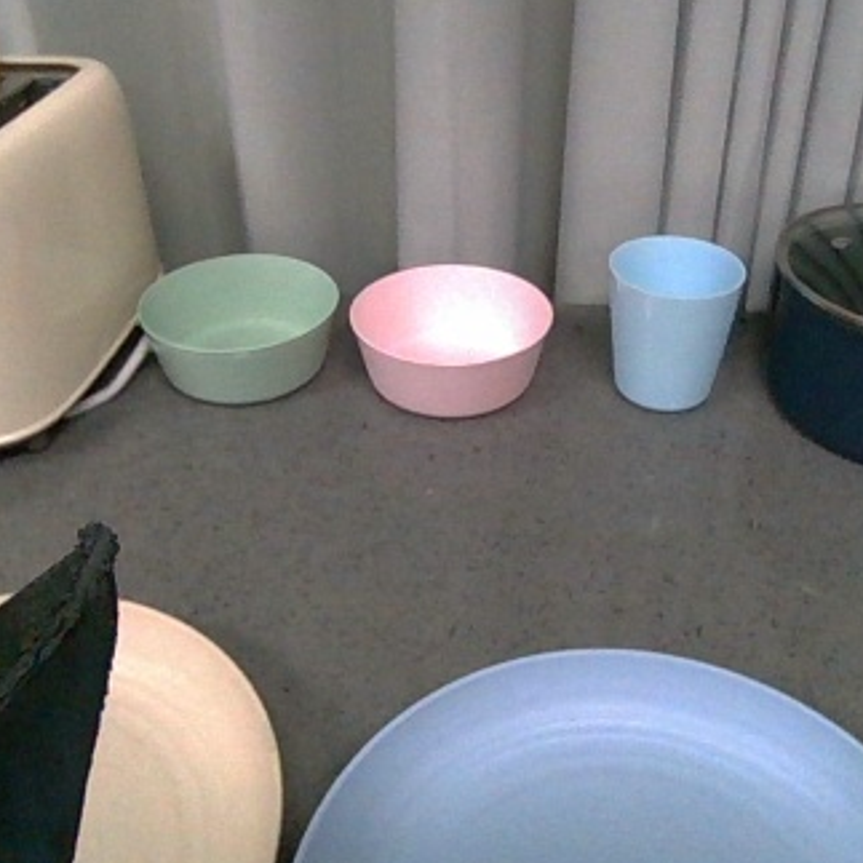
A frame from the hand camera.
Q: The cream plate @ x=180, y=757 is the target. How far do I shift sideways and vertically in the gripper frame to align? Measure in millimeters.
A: 113mm to the left, 264mm down
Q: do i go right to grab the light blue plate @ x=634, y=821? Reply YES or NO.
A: YES
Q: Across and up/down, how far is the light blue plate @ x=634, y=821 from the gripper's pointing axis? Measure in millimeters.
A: 55mm to the right, 274mm down
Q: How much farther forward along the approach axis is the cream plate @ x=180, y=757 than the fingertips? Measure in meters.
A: 0.189m
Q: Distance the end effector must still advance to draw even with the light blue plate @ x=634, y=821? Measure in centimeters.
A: 16.9cm
